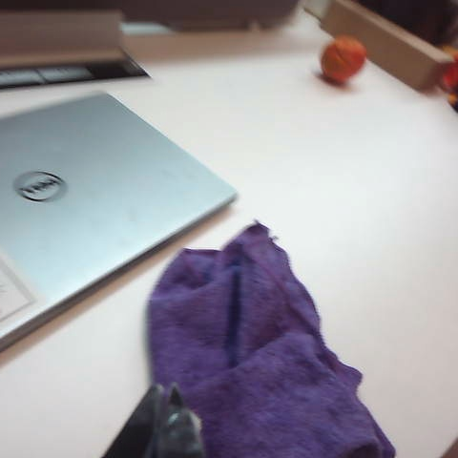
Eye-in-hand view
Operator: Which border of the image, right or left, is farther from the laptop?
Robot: right
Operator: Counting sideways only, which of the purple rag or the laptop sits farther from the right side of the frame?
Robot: the laptop
